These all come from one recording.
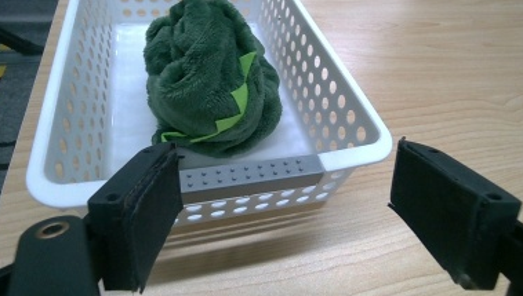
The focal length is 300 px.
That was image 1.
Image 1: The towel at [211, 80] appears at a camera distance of 6 in.
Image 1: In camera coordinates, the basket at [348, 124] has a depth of 7 in.
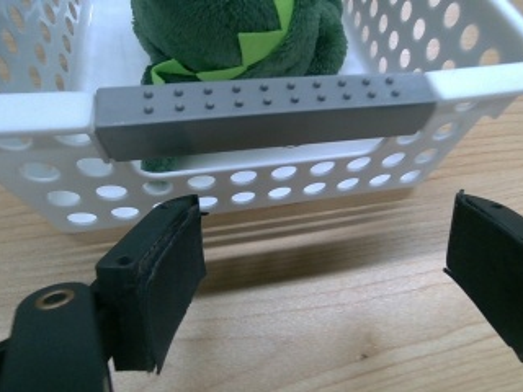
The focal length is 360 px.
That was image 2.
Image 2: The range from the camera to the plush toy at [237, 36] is 5 in.
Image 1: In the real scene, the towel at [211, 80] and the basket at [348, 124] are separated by 4 in, point to point.
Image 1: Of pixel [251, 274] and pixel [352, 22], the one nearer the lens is pixel [251, 274].
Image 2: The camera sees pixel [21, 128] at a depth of 3 in.
